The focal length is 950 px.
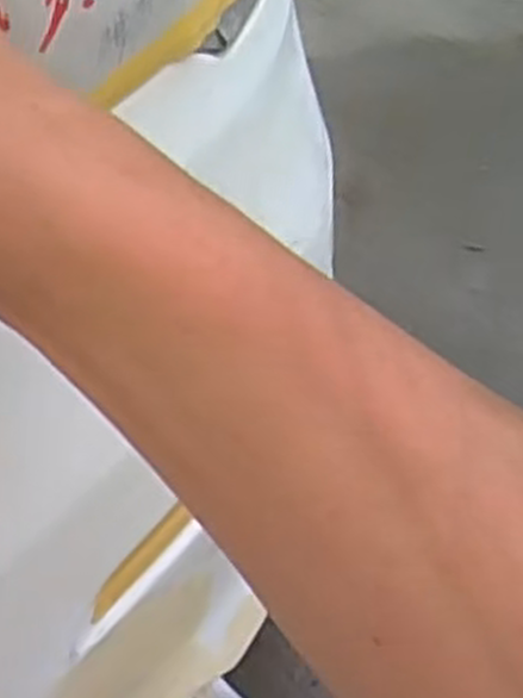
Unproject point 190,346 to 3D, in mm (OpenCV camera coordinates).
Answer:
(-12, 0, 178)

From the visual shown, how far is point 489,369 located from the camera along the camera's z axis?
0.94m

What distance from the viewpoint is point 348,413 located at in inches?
6.99

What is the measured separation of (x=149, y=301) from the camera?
17.6cm

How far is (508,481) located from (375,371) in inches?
1.31

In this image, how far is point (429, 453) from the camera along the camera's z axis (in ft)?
0.58

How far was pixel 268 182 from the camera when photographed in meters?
0.44

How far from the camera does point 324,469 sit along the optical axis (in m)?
0.18

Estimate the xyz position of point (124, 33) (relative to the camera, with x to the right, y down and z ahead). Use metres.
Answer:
(-0.042, -0.100, 0.333)

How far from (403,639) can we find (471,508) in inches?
1.16

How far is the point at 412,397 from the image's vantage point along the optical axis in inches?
7.11

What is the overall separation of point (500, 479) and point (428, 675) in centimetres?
4.1

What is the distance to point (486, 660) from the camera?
17.2 cm

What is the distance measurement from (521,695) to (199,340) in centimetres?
9.0

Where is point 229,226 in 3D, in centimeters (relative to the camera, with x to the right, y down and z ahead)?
(-0.5, -2.2, 18.1)

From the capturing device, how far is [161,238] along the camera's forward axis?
175 mm

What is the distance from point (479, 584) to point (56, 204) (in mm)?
101
